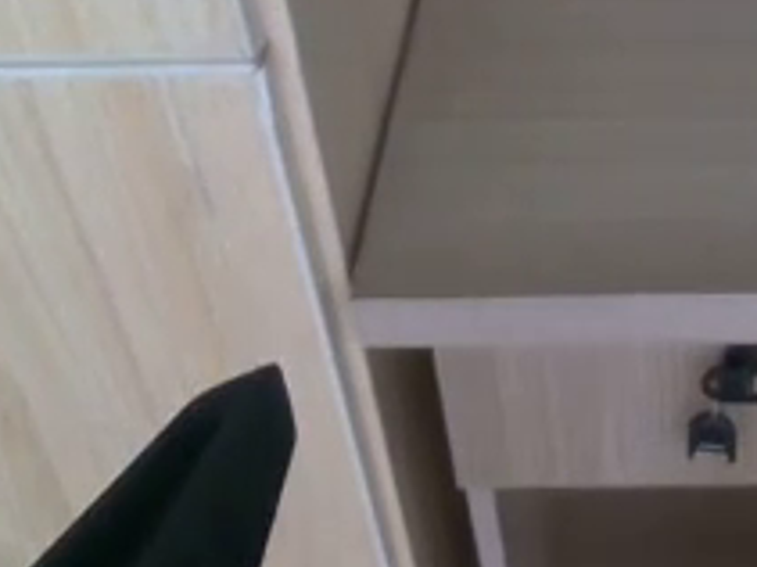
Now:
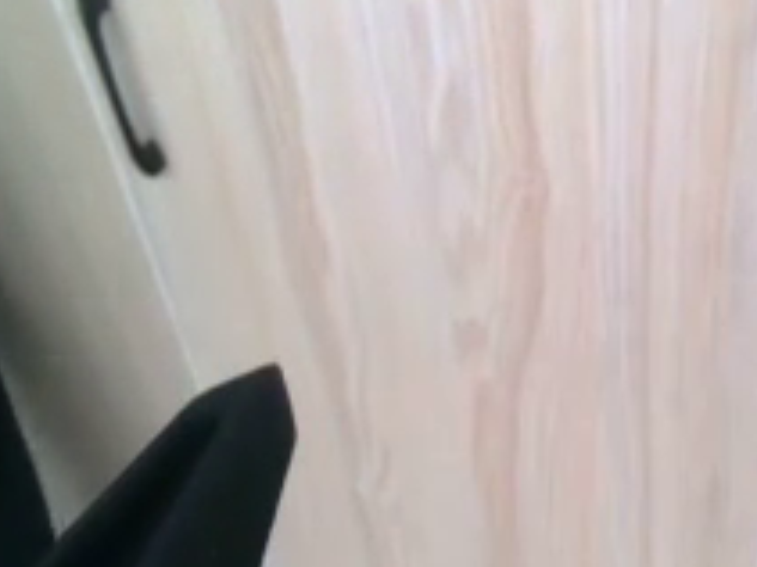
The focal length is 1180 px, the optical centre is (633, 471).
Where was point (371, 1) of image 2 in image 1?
out of view
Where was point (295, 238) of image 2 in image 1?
out of view
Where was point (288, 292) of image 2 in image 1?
out of view
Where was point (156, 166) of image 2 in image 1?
out of view
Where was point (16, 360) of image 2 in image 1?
out of view
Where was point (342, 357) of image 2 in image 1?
out of view
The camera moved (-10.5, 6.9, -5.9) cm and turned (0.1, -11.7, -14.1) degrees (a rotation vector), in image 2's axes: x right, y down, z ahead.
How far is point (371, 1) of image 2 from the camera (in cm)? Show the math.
Match in image 1: out of view, so can't triangulate
Depth ≈ 59.6 cm
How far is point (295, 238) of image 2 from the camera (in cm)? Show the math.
Match in image 1: out of view, so can't triangulate
Depth ≈ 73.9 cm
